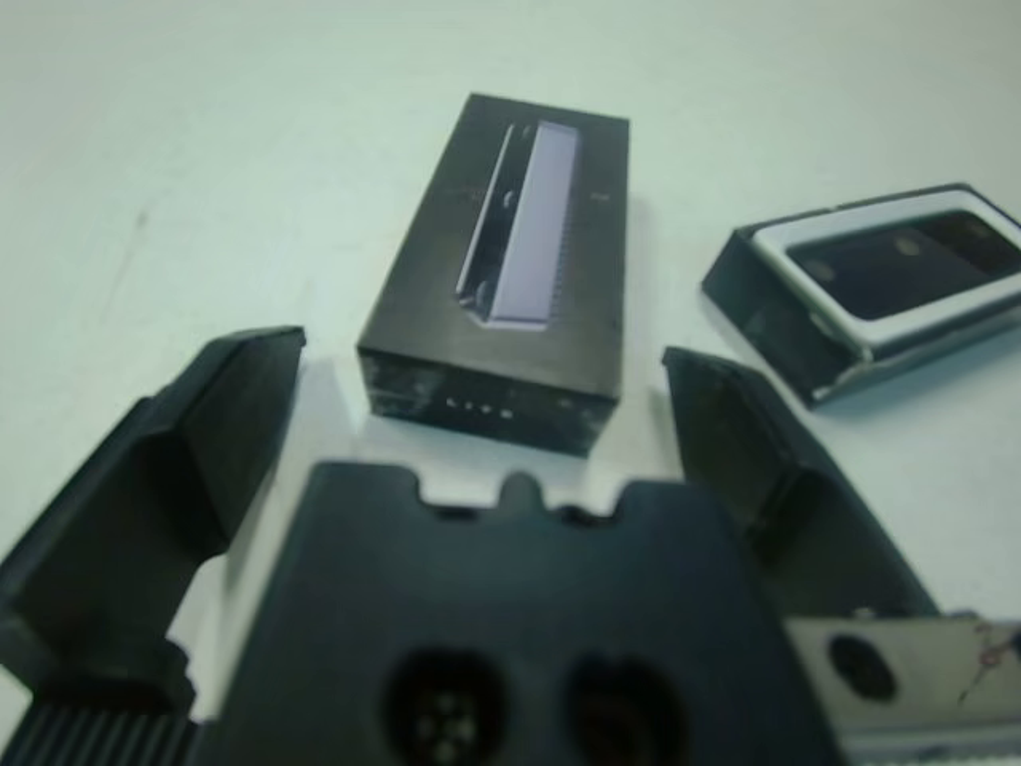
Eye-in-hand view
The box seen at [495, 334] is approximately 2.1 in in width.
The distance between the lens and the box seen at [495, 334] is 3.9 in.
